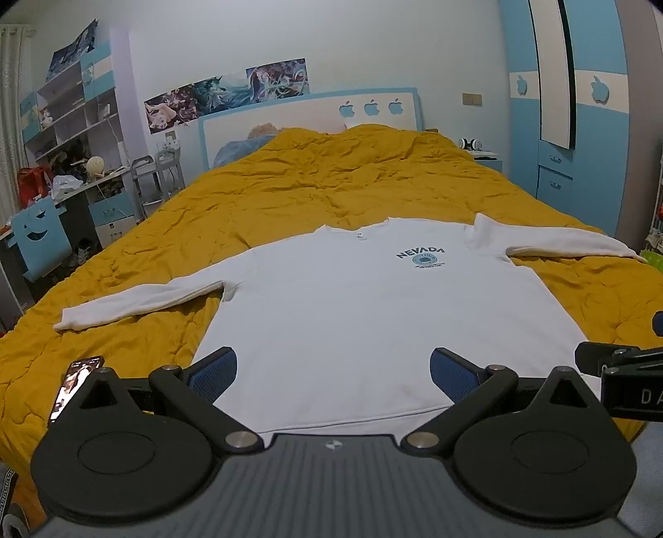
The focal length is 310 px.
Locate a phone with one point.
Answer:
(74, 385)

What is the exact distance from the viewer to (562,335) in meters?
0.308

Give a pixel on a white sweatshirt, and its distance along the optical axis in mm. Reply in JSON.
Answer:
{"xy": [372, 314], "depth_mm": 397}

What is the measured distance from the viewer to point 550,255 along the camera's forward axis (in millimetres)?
510

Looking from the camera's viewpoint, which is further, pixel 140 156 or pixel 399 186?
pixel 140 156

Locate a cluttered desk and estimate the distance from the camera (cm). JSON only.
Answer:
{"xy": [83, 186], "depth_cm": 164.9}

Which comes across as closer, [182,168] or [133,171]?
[133,171]

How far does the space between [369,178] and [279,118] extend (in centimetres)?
113.7

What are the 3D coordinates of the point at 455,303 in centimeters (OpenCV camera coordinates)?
(16.8, 3.7, 40.2)

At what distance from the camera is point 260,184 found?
1.351m

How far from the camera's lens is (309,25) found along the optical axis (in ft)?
5.318

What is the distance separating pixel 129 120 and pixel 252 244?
78.20 inches

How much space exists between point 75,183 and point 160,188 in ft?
2.760

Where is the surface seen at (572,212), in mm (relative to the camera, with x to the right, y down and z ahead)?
(1538, -410, 1513)

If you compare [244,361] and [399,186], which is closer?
[244,361]

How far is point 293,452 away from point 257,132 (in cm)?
215.2

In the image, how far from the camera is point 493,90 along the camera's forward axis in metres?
1.837

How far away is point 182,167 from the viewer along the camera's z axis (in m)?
2.079

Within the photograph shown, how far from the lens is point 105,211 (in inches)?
69.78

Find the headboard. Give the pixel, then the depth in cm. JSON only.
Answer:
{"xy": [306, 111], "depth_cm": 190.9}

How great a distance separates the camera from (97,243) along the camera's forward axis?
2033 mm
